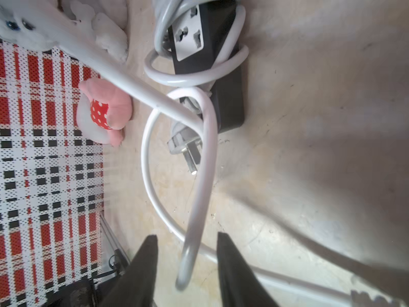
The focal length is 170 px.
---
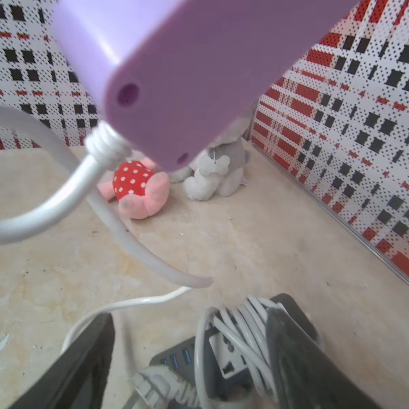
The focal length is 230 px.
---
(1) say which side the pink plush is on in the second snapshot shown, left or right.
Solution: Left.
